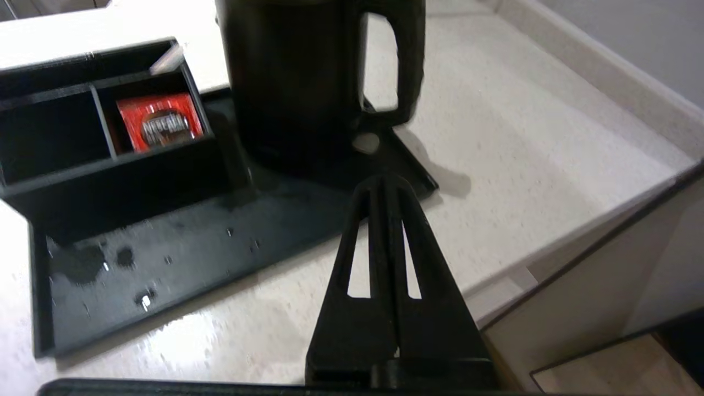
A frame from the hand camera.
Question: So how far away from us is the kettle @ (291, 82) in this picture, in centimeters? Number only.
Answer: 28.5

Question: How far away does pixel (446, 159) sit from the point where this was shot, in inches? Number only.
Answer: 16.9

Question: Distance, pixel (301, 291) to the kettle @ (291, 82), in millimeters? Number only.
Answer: 171

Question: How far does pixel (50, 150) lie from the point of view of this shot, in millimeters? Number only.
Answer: 311

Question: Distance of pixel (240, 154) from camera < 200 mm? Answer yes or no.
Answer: no

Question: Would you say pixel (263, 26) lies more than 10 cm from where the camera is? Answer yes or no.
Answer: yes

